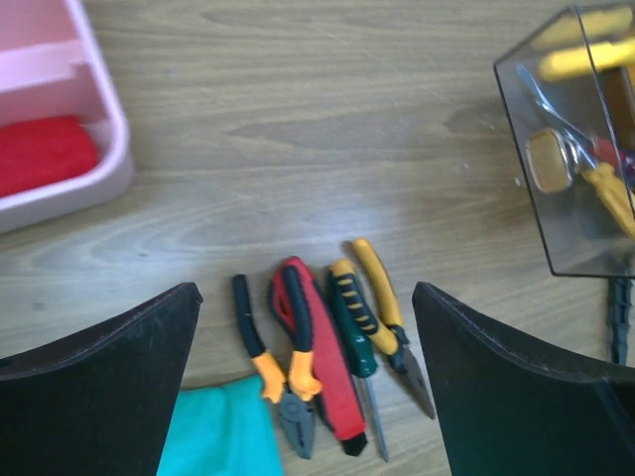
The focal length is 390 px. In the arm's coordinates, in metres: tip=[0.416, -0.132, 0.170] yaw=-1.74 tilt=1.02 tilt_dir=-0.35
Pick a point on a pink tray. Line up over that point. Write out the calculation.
Pink tray: pixel (69, 83)
Going straight down, the gripper lands at: (254, 291)
Error right in the image ≈ -0.112 m
Error up in the image ≈ 0.114 m
Image right, in the arm's axes = (cos(yaw), sin(yaw)) = (cos(-1.74), sin(-1.74)) = (-0.168, -0.986)
Image up, in the arm's axes = (-sin(yaw), cos(yaw)) = (0.986, -0.168)
Move = error right × image right + error up × image up = -0.112 × (-0.168, -0.986) + 0.114 × (0.986, -0.168) = (0.131, 0.091) m
Target = tip + move = (0.416, -0.132) + (0.131, 0.091) = (0.547, -0.041) m
Length of the move = √(0.131² + 0.091²) = 0.160 m
Lined up before the move (within 0.02 m)? 0.160 ≥ 0.02, so no
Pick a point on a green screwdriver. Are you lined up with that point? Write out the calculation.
Green screwdriver: pixel (358, 347)
Going straight down, the gripper lands at: (254, 291)
Error right in the image ≈ 0.075 m
Error up in the image ≈ -0.042 m
Image right, in the arm's axes = (cos(yaw), sin(yaw)) = (cos(-1.74), sin(-1.74)) = (-0.168, -0.986)
Image up, in the arm's axes = (-sin(yaw), cos(yaw)) = (0.986, -0.168)
Move = error right × image right + error up × image up = 0.075 × (-0.168, -0.986) + (-0.042) × (0.986, -0.168) = (-0.054, -0.067) m
Target = tip + move = (0.416, -0.132) + (-0.054, -0.067) = (0.362, -0.199) m
Length of the move = √((-0.054)² + (-0.067)²) = 0.086 m
Lined up (within 0.02 m)? 0.086 ≥ 0.02, so no
